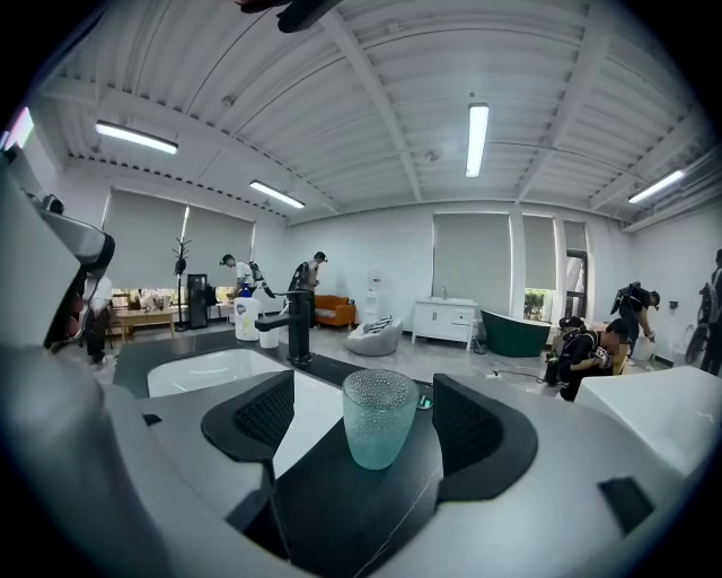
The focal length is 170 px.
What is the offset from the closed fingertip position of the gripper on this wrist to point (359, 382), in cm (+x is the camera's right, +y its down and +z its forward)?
(0.3, 4.5, 6.4)

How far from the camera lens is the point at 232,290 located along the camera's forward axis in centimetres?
360.3

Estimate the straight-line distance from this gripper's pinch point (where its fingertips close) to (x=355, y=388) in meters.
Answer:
0.07

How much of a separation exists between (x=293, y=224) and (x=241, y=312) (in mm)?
4777

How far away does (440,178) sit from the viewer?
247.6 centimetres

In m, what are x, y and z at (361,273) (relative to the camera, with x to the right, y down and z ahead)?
(-0.034, -0.400, 3.810)

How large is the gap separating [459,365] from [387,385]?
2321mm

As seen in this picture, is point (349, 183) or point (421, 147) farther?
point (349, 183)

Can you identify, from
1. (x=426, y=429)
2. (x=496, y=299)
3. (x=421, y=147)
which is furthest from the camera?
(x=496, y=299)

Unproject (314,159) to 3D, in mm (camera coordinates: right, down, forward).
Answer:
(-753, -2033, 2180)

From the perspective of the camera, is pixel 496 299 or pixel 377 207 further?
pixel 377 207

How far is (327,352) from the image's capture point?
7.638 feet

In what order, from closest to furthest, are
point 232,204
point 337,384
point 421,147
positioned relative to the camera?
point 337,384, point 421,147, point 232,204

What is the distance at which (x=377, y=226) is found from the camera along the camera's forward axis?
364.4 cm

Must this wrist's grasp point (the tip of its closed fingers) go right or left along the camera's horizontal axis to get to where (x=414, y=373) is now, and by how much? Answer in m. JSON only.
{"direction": "right", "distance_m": 0.606}

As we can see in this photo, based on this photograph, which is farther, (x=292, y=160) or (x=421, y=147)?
(x=292, y=160)

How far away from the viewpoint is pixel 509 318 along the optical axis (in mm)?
2021

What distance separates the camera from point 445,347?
2.62 m

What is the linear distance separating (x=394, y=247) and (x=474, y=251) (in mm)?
1614

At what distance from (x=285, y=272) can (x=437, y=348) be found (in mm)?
4407

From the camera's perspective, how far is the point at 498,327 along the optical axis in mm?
2130

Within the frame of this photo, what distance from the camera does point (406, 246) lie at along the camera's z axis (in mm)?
3408

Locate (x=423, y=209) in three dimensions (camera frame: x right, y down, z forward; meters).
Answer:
(1.267, -1.720, 3.243)

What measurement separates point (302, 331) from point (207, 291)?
12.806ft

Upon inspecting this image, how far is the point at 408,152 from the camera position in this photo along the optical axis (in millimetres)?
1829

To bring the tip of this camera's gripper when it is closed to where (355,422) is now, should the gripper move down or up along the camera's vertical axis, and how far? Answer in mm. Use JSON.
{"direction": "down", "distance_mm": 67}

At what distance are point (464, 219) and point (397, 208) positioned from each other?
4.630 ft
